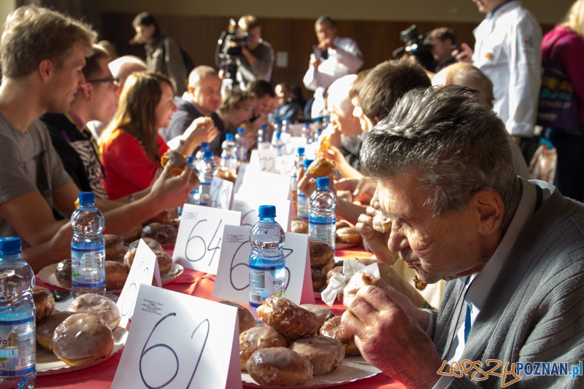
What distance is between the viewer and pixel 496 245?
1.16m

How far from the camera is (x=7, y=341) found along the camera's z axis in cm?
106

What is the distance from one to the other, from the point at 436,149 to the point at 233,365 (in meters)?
0.55

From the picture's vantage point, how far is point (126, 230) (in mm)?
2357

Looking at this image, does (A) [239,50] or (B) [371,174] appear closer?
(B) [371,174]

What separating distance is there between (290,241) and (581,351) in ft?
2.77

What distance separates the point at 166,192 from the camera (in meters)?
2.37

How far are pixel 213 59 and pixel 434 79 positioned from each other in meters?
10.2

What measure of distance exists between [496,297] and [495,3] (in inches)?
138

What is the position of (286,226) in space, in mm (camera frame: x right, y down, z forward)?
(-20, 116, 2021)

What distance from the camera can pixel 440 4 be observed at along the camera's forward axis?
12.0 meters

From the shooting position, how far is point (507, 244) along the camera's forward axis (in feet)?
3.69

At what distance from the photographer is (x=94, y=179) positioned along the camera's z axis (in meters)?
3.11

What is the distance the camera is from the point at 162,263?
181cm

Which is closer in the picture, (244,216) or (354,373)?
(354,373)

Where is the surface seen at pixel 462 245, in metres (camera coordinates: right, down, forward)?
(0.35, 0.10, 1.14)

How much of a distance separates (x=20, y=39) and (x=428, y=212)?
193 cm

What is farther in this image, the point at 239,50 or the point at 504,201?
the point at 239,50

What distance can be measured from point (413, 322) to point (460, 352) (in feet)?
0.90

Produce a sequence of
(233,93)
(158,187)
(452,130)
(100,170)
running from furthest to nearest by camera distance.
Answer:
1. (233,93)
2. (100,170)
3. (158,187)
4. (452,130)

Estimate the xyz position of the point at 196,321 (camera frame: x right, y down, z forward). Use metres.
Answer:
(-0.18, 0.24, 1.05)

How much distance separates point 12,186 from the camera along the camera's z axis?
216 cm

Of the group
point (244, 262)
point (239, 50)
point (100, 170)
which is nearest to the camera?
point (244, 262)
